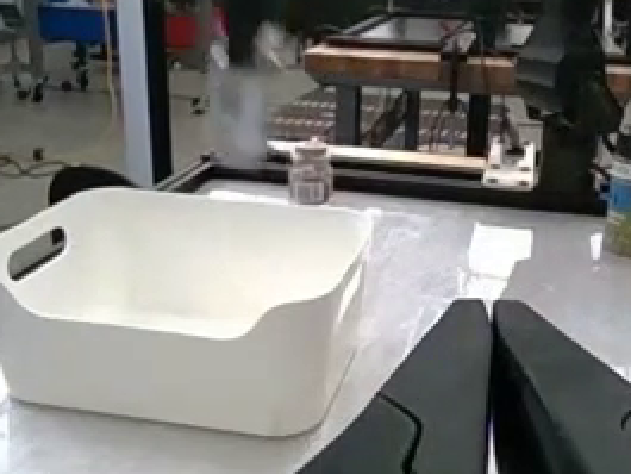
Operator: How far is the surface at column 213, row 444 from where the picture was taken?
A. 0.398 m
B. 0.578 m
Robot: A
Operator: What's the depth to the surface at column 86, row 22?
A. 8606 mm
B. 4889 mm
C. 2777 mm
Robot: B
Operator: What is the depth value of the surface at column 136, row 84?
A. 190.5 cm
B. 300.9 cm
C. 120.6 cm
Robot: B
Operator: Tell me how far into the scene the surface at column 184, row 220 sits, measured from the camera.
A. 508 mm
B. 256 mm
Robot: A
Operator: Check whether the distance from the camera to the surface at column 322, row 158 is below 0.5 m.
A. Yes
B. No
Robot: B
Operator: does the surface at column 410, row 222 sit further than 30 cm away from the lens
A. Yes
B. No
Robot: A
